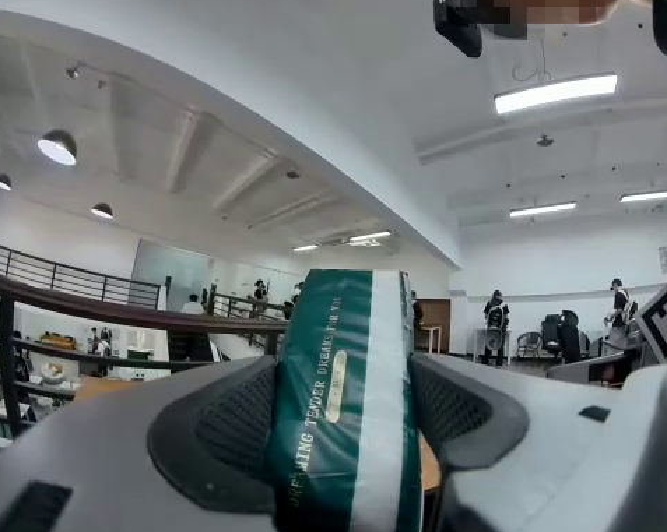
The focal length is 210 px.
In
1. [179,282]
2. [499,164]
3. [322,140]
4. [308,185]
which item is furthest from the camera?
[179,282]

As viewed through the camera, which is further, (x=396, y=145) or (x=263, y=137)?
(x=396, y=145)

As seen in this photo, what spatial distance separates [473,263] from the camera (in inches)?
182.49

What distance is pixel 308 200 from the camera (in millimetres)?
4919

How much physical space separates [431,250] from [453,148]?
173.1 cm

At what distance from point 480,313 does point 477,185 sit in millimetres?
2969

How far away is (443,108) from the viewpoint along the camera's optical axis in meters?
2.190

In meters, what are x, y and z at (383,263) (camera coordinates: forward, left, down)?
(6.200, -1.503, -0.078)

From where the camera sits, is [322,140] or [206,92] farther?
[322,140]

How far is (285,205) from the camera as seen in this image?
544.5 cm

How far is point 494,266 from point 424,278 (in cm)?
187.8

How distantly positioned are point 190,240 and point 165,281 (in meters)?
1.344

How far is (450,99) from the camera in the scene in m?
2.035

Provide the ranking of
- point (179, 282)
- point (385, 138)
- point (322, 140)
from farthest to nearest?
point (179, 282) → point (385, 138) → point (322, 140)

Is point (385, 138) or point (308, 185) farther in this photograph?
point (308, 185)

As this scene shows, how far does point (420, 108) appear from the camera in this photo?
2280mm

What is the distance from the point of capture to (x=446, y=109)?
219.3 cm

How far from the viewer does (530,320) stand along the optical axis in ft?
11.797

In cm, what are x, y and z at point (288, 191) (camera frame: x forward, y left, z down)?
(480.3, 107.5, -175.9)

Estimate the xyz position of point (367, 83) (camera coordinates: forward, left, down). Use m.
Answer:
(2.061, -0.396, -2.257)

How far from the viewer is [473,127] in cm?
233.2

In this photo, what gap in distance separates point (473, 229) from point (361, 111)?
172.12 inches

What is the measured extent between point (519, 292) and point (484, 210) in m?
2.070
